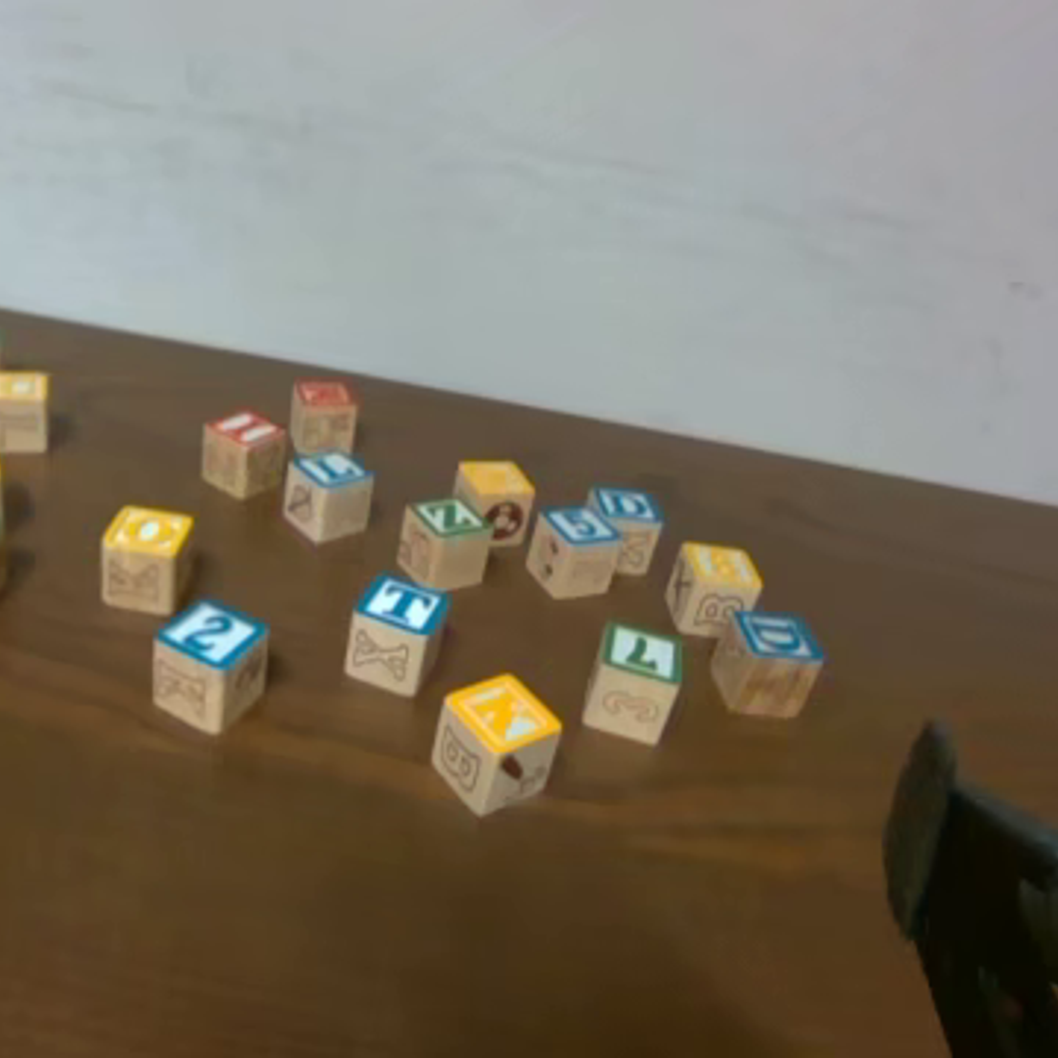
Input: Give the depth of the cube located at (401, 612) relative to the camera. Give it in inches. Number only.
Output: 14.0
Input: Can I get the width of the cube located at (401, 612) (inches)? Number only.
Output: 1.2
